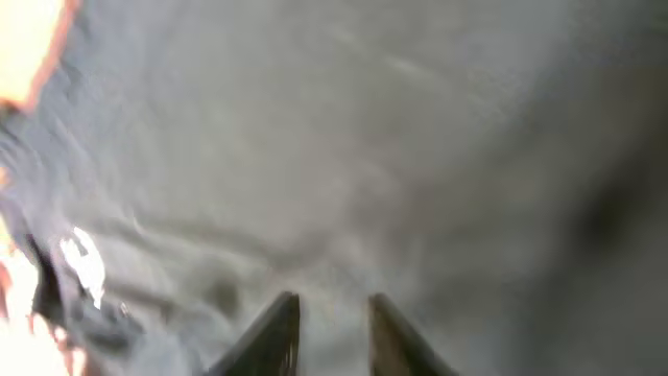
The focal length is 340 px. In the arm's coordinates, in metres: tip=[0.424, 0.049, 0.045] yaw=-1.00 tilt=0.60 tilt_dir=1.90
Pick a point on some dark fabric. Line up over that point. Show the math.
Dark fabric: at (337, 150)
Spot straight below the gripper: (405, 240)
Gap right in the picture ≈ -0.033 m
Gap up in the picture ≈ 0.033 m
Picture right, in the arm's axes = (cos(yaw), sin(yaw)) = (cos(-1.00), sin(-1.00)) = (0.540, -0.841)
Picture up, in the arm's axes = (-sin(yaw), cos(yaw)) = (0.841, 0.540)
Move = gap right × picture right + gap up × picture up = -0.033 × (0.540, -0.841) + 0.033 × (0.841, 0.540) = (0.010, 0.046) m
Target = tip + move = (0.424, 0.049) + (0.010, 0.046) = (0.434, 0.095) m
Length of the move = √(0.010² + 0.046²) = 0.047 m
Lined up already (within 0.02 m)? 0.047 ≥ 0.02, so no
